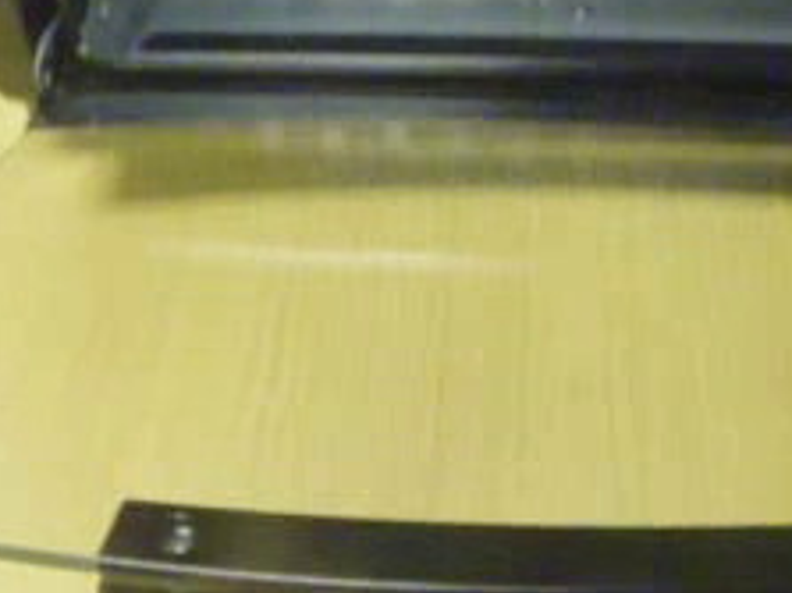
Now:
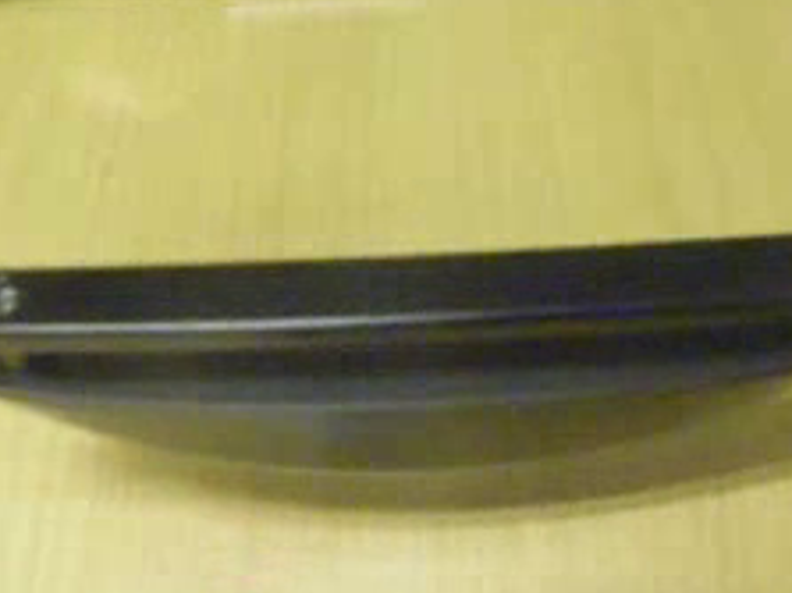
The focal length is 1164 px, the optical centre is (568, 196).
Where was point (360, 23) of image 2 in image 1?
[513, 268]
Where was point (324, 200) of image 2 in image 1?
[476, 464]
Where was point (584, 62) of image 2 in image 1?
[731, 329]
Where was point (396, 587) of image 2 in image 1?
out of view
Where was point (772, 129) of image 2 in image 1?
out of view
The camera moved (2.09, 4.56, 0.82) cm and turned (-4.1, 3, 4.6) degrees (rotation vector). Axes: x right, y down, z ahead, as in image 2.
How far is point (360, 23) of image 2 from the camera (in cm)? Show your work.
Same point in image 1: (513, 268)
Lens distortion: too large to triangulate
Depth by eye ≈ 25.3 cm
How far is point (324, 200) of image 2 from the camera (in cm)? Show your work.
Same point in image 1: (476, 464)
Lens distortion: too large to triangulate
Depth by eye ≈ 22.0 cm
